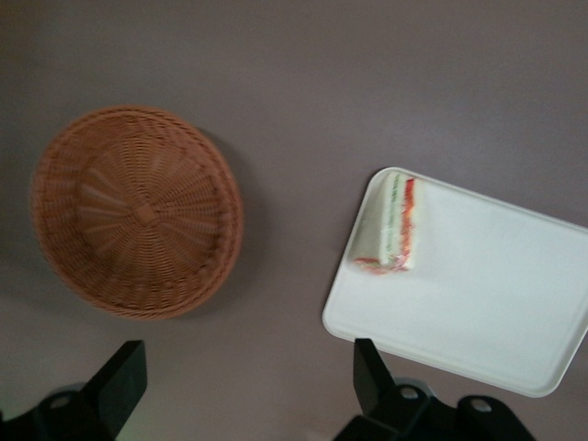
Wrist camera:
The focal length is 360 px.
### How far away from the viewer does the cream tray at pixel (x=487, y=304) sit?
Approx. 527 millimeters.

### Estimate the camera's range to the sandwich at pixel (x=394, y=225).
Approx. 483 millimeters.

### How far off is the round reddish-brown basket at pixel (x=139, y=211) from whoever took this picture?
Approx. 525 millimeters.

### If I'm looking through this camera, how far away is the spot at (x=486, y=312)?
Approx. 529 millimeters.

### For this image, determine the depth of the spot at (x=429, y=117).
Approx. 488 millimeters.

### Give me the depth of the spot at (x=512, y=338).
Approx. 534 millimeters.

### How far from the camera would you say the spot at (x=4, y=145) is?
Approx. 524 millimeters.

